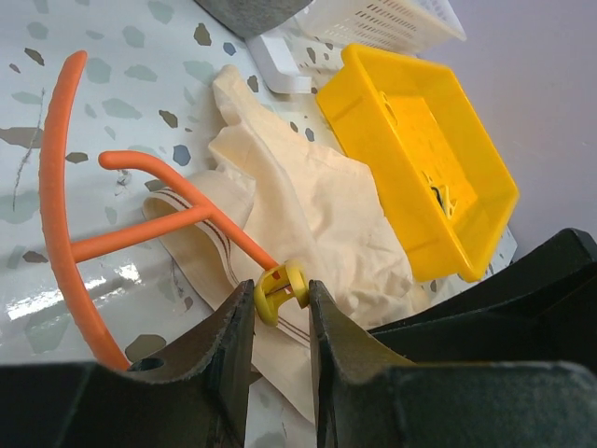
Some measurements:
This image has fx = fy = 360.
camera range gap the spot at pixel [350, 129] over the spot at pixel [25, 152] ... 188 millimeters
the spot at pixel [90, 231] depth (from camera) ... 172 millimeters
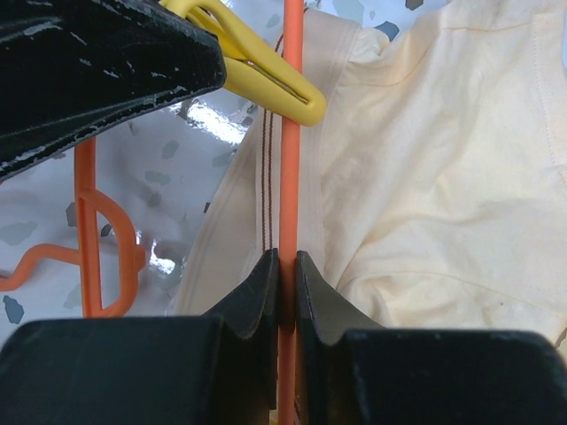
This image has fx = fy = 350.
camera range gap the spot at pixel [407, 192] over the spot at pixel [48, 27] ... 107 millimeters
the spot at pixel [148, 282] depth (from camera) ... 185 millimeters
